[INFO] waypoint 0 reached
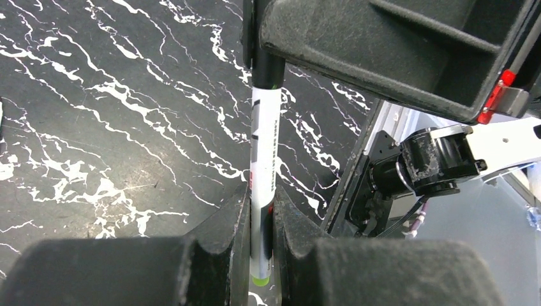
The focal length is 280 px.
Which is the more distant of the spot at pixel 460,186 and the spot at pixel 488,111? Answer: spot at pixel 460,186
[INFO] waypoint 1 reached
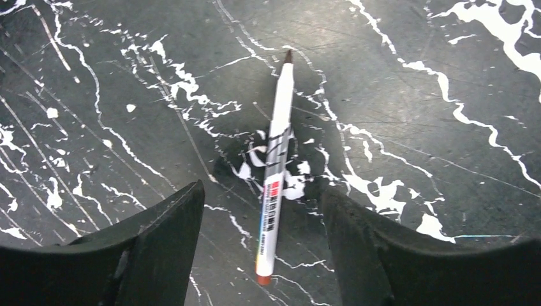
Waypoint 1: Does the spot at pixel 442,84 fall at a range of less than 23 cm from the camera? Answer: yes
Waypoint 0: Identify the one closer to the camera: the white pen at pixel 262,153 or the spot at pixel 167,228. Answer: white pen at pixel 262,153
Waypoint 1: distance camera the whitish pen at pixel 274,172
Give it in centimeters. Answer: 14.9
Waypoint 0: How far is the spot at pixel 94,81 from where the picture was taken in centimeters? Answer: 30.9
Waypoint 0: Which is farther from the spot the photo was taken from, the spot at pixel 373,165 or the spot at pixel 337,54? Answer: spot at pixel 373,165
